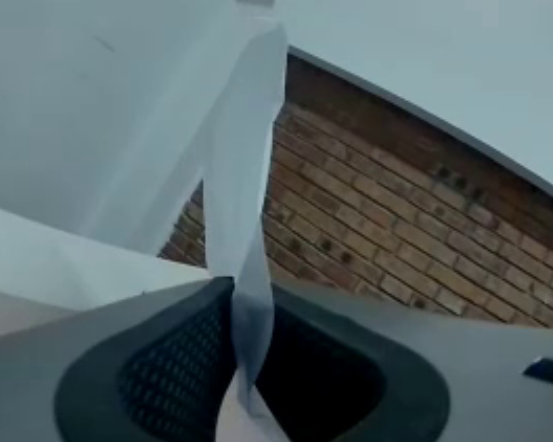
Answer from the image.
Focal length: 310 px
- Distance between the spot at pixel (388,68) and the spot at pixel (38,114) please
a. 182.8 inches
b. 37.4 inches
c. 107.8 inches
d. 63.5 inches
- b. 37.4 inches
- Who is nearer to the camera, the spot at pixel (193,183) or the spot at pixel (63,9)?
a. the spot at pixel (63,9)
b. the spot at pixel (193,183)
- a. the spot at pixel (63,9)
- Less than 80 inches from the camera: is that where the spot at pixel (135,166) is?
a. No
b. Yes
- b. Yes
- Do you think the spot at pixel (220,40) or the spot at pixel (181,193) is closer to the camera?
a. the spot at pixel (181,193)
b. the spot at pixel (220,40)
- b. the spot at pixel (220,40)
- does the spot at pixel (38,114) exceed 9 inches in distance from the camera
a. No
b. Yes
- b. Yes
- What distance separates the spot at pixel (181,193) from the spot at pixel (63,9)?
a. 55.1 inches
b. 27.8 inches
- b. 27.8 inches
